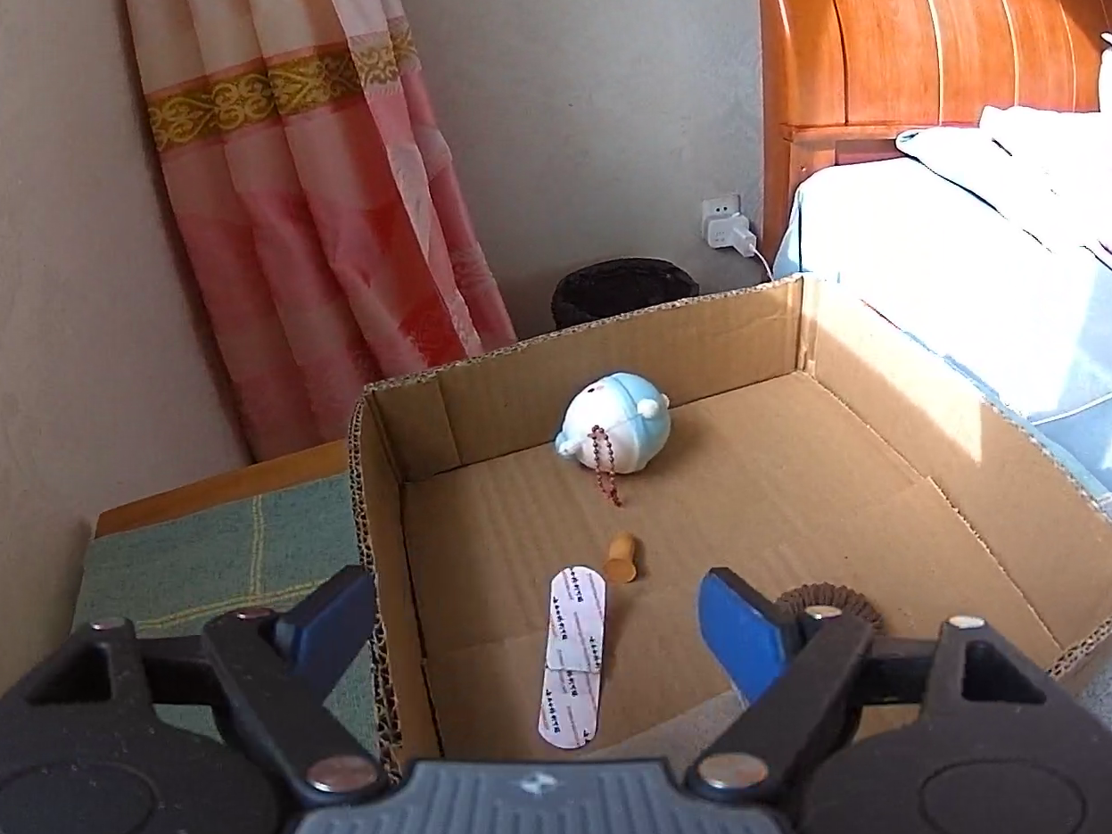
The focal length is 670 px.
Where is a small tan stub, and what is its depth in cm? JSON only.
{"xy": [621, 558], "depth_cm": 26.2}
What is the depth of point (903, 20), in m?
0.903
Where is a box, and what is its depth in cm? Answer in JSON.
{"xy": [991, 462], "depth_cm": 23.0}
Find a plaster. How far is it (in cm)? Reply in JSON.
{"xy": [578, 654], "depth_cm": 23.3}
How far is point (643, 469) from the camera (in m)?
0.308
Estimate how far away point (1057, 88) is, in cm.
100.1
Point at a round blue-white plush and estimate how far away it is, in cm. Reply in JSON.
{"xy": [614, 433], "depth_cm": 29.1}
